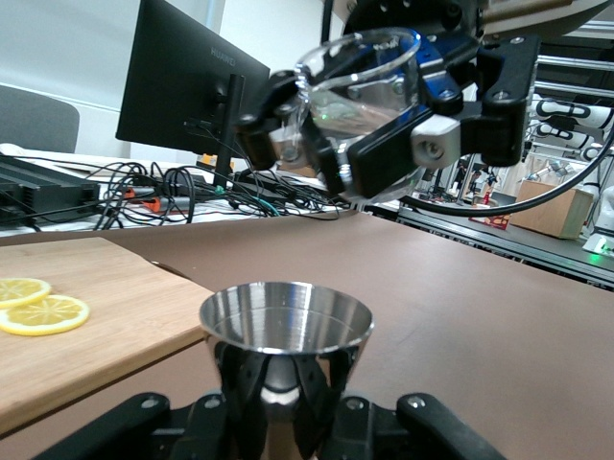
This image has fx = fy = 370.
which is nearer, the small steel cup located at 285,321 or the surface at 519,93
Answer in JSON.
Answer:
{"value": "small steel cup located at 285,321"}
Tell me if the surface at 292,204 is farther away than the surface at 29,435. Answer in JSON.
Answer:
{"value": true}
From where this photo was taken, how far away is the surface at 264,418 (inches)? Answer in JSON.
Answer:
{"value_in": 3.3}
Can you tell me whether the surface at 217,234 or the surface at 169,28 is closer to the camera? Answer in JSON.
Answer:
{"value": "surface at 217,234"}
does the surface at 273,79 sit further than 6.3 in away from the lens
Answer in JSON.
Answer:
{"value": true}
Between the small steel cup located at 285,321 and the surface at 292,204, how far is it (inches)? Answer in JSON.
Answer:
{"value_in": 42.1}
How far does the surface at 264,418 sit from the surface at 169,28 (inches)? Answer in JSON.
Answer:
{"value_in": 38.0}
